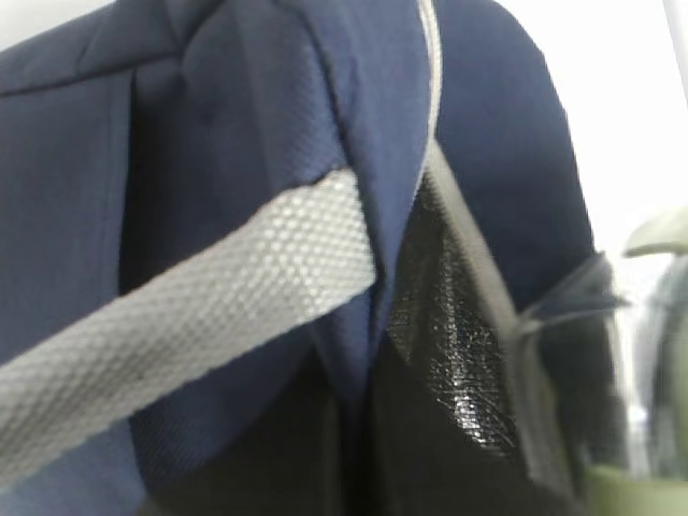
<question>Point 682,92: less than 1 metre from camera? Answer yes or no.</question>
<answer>yes</answer>
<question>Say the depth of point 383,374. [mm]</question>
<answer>94 millimetres</answer>
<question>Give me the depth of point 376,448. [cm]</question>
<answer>7.5 centimetres</answer>
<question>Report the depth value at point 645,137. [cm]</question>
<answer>52.2 centimetres</answer>
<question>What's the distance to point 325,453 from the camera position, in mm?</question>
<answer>69 millimetres</answer>
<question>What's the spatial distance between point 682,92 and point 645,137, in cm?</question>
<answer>9.8 centimetres</answer>
